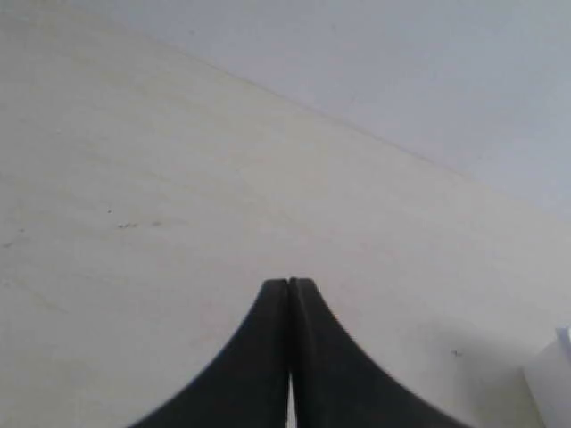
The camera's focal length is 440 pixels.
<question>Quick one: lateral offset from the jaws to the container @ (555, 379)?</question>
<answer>Probably 25 cm right.</answer>
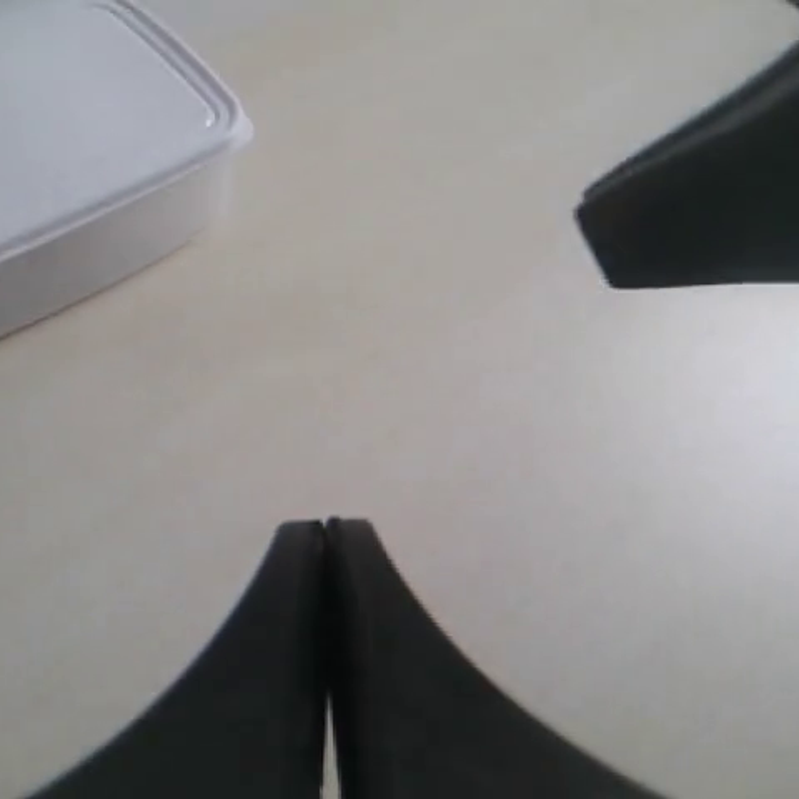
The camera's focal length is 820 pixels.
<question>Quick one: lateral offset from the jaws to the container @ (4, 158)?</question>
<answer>Probably 13 cm left.</answer>
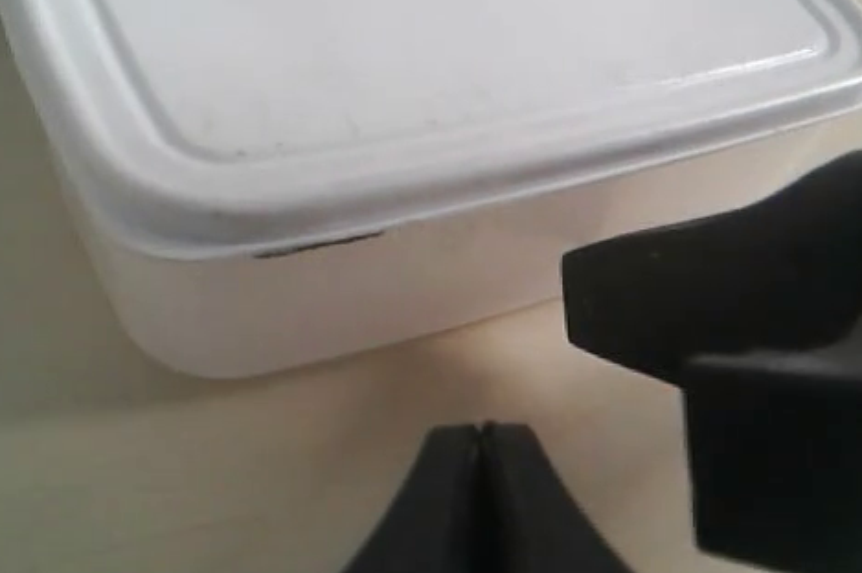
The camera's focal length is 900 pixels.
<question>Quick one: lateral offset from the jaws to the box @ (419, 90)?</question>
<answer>Probably 1 cm left.</answer>
